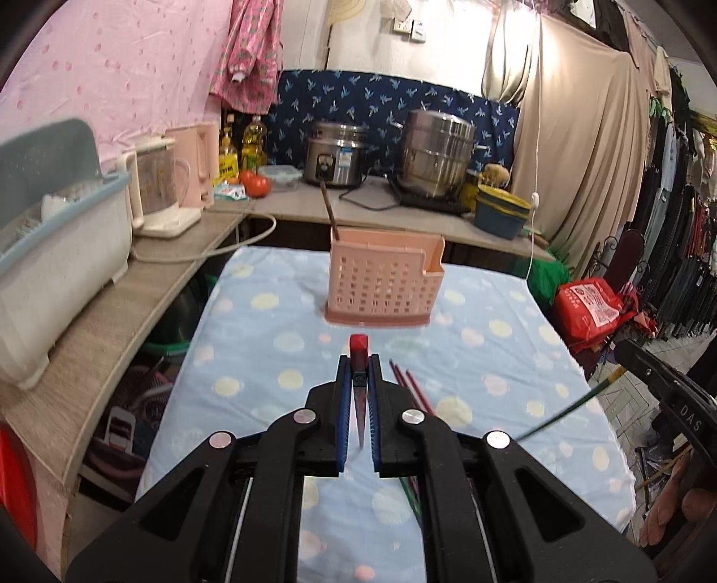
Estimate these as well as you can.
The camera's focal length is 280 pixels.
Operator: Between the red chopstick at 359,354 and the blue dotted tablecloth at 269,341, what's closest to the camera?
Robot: red chopstick
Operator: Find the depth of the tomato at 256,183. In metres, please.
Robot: 0.822
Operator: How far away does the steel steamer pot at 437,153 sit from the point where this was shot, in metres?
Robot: 0.850
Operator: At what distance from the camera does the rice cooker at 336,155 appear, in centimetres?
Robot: 93.6
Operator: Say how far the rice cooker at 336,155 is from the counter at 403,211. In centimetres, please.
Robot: 32.9
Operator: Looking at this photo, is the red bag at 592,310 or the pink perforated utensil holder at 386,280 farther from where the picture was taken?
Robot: red bag
